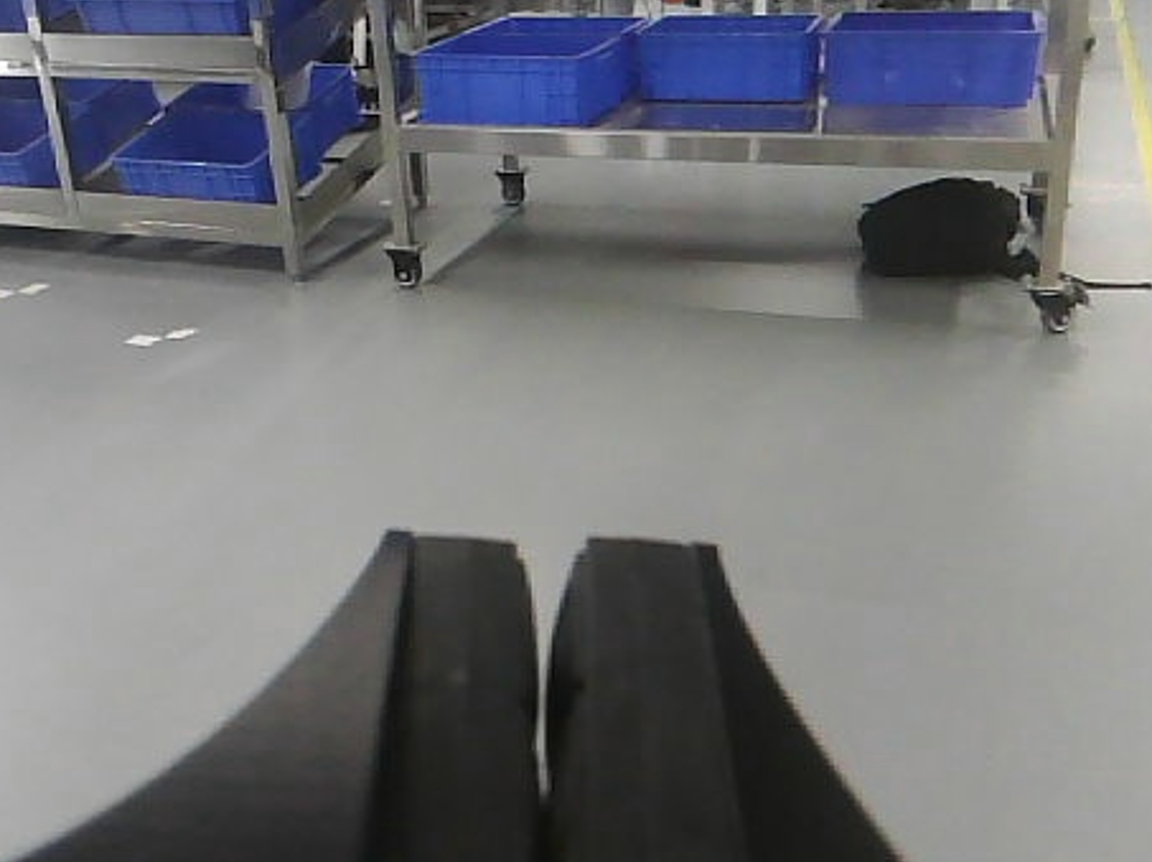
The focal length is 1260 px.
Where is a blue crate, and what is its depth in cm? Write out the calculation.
Location: (932, 59)
Opposite edges: (825, 58), (1041, 58)
Size in pixels = 1041 - 825 = 216 px
Physical size ≈ 43.8 cm
Distance = focal length · physical size / size in pixels = 1260 · 43.8 / 216 = 255.5 cm
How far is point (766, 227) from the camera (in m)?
3.143
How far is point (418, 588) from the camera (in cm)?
10.6
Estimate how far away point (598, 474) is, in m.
2.008
